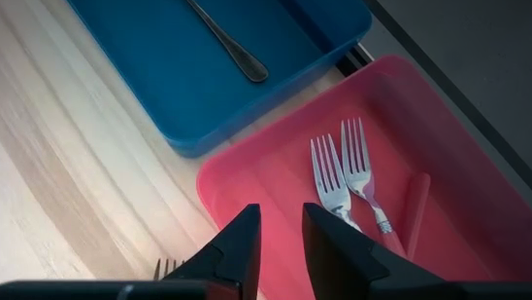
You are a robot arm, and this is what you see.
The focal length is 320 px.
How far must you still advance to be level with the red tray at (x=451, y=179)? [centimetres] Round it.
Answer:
14
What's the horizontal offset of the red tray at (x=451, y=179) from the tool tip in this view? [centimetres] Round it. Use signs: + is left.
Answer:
-15
